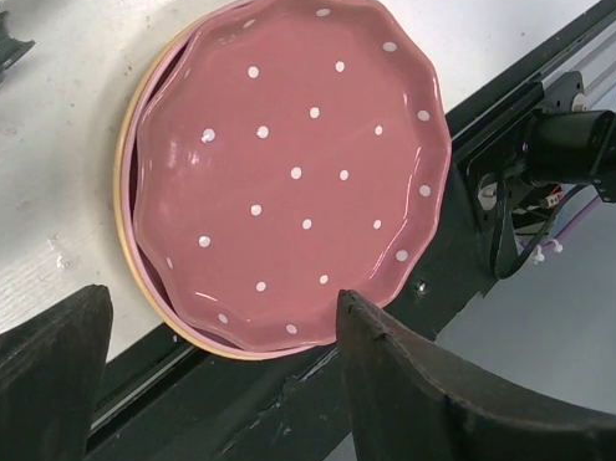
Looking at point (602,257) and point (117,127), what sits nearer the lens is point (117,127).
Comparing point (376,347) with point (97,198), the nearer to the camera is point (376,347).
From where the picture was taken, point (319,298) is about 33.0 centimeters away.
Point (59,456) and point (88,24) differ in depth, and the closer of them is point (59,456).
